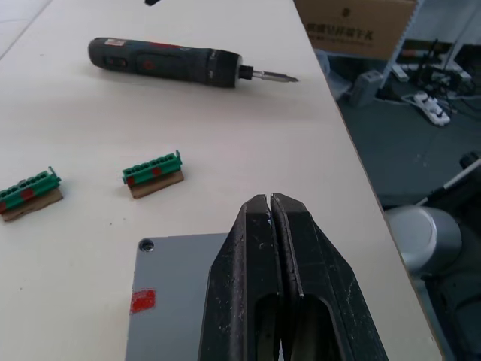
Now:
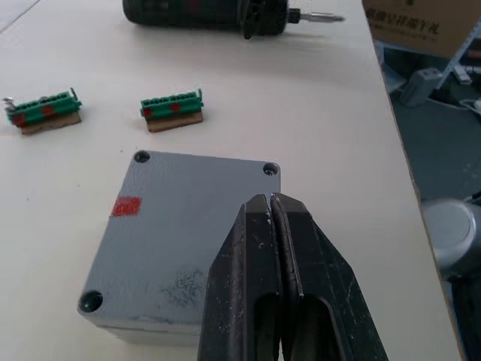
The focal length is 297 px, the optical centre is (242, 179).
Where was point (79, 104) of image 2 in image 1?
[58, 180]
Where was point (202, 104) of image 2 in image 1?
[181, 163]
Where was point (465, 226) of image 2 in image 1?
[428, 230]
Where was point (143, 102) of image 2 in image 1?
[124, 171]
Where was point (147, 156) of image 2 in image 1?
[151, 243]
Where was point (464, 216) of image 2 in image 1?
[426, 221]
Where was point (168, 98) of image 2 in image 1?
[149, 164]
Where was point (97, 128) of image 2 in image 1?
[81, 203]
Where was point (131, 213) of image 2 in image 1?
[149, 307]
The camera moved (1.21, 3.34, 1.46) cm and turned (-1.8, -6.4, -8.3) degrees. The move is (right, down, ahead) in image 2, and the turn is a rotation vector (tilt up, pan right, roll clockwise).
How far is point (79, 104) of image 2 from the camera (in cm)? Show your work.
In image 1: (58, 180)
Lens distortion: small
With the camera's turn undone = (58, 180) rotated by (1.8, 6.4, 8.3) degrees = (103, 148)
Parallax in y = 148 - 104 = 44 px
Pixels from centre = 148 - 179 = -31 px
Depth = (focal length * move down - pixels from centre * move ahead) / parallax = (297 * 3.34 - (-31) * 1.46) / 44 = (991.98 - (-45.26)) / 44 = 1037.24 / 44 = 23.6 cm
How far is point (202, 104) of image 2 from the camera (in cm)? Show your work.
In image 1: (181, 163)
Lens distortion: small
With the camera's turn undone = (181, 163) rotated by (1.8, 6.4, 8.3) degrees = (218, 148)
Parallax in y = 148 - 104 = 44 px
Pixels from centre = 148 - 179 = -31 px
Depth = (focal length * move down - pixels from centre * move ahead) / parallax = (297 * 3.34 - (-31) * 1.46) / 44 = (991.98 - (-45.26)) / 44 = 1037.24 / 44 = 23.6 cm
